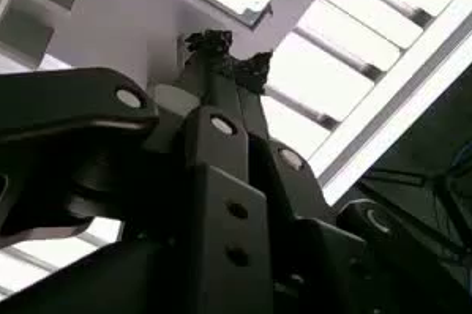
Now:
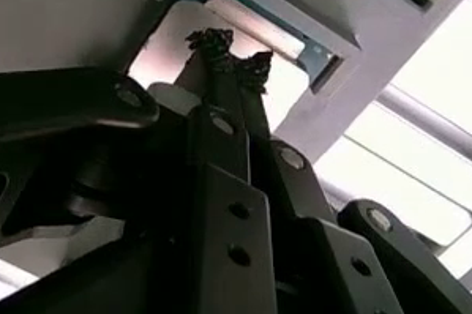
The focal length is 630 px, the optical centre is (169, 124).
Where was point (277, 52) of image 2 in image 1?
out of view
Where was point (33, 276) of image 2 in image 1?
hidden
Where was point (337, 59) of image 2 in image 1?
out of view
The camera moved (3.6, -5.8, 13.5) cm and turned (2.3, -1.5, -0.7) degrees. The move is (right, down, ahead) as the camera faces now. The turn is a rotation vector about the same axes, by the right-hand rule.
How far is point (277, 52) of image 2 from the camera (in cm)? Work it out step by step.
Match in image 1: out of view, so can't triangulate
Estimated depth ~ 16.6 cm
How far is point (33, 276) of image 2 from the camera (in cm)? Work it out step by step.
Match in image 1: hidden, so can't triangulate
Estimated depth ~ 23.8 cm
